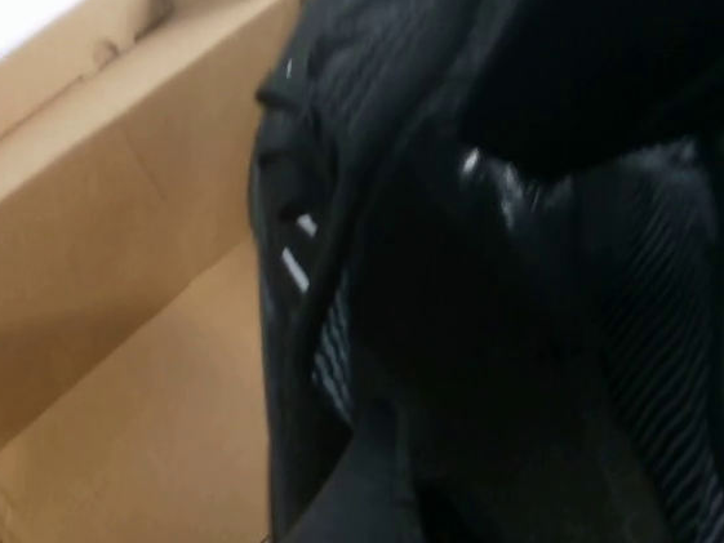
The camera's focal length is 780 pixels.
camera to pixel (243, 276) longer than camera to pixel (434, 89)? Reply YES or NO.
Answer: YES
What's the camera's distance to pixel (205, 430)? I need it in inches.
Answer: 16.1 inches
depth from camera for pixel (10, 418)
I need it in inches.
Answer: 16.5 inches
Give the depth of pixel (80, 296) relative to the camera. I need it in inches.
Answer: 16.3 inches
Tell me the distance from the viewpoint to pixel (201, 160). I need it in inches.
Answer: 16.9 inches
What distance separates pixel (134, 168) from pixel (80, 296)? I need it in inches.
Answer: 3.0 inches
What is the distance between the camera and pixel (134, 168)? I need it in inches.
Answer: 15.7 inches
